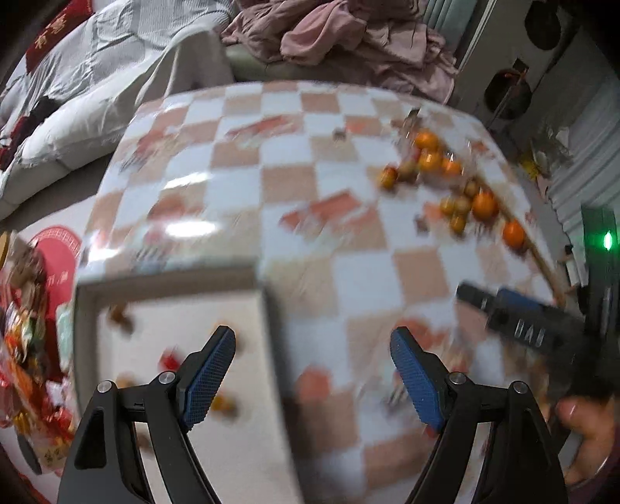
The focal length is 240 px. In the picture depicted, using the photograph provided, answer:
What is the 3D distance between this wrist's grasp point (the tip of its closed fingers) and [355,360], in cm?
9.7

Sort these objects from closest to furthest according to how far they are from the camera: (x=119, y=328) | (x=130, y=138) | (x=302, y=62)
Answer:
(x=119, y=328)
(x=130, y=138)
(x=302, y=62)

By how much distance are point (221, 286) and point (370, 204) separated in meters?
0.188

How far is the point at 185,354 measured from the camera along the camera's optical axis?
18.3 centimetres

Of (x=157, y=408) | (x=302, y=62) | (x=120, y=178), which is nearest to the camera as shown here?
(x=157, y=408)

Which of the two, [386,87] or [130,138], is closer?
[130,138]

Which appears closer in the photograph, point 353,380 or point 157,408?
point 157,408

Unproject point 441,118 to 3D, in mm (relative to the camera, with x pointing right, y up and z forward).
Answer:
(270, 306, 380)

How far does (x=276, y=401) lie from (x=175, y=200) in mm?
241

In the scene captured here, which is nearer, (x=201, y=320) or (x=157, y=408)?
(x=157, y=408)

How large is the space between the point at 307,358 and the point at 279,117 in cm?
33.5

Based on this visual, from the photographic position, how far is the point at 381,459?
6.54 inches

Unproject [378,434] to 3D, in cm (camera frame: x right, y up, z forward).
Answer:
(6.2, -15.8, 17.7)

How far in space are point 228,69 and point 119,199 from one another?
2.303 feet

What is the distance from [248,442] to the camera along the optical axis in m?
0.160

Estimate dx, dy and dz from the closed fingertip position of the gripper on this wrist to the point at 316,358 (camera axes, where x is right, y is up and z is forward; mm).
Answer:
(4, -48, 70)

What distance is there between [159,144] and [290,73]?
61.9 cm

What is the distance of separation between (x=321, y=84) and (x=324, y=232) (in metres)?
0.326

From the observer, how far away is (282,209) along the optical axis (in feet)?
0.830

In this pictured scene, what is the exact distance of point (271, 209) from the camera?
25.2 centimetres

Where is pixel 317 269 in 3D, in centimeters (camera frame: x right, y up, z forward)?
(0.5, -0.4, 23.2)

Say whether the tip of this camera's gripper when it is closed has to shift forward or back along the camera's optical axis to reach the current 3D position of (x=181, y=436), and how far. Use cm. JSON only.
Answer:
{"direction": "back", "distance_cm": 8.3}

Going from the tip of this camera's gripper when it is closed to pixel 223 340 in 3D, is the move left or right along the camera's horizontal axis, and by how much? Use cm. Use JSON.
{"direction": "left", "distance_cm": 4.0}

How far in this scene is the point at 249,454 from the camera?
0.155 meters

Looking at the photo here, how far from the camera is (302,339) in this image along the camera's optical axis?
205 millimetres

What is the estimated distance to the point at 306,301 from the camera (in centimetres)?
21.9

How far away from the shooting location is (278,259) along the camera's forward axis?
231 millimetres
